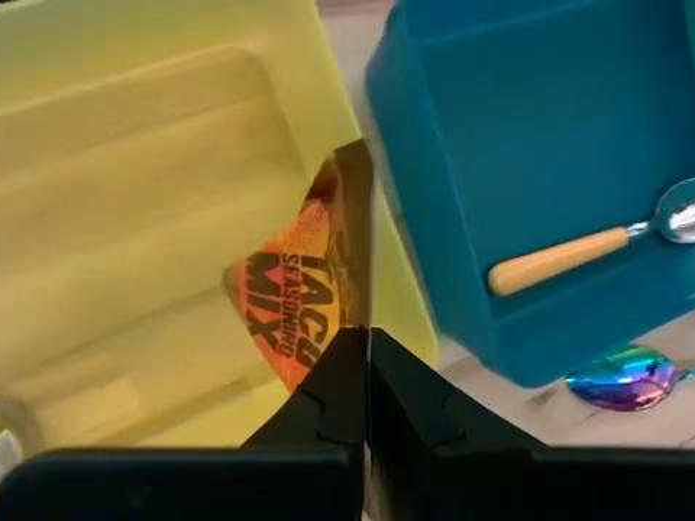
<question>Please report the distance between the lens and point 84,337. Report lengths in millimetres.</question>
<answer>about 213 mm</answer>
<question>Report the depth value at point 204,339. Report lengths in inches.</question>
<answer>about 9 in</answer>
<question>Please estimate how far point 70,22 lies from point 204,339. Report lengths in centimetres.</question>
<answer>about 16 cm</answer>
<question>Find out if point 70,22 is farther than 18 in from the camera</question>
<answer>no</answer>
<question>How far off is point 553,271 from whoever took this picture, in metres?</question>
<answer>about 0.29 m</answer>
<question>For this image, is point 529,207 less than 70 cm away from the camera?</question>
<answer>yes</answer>
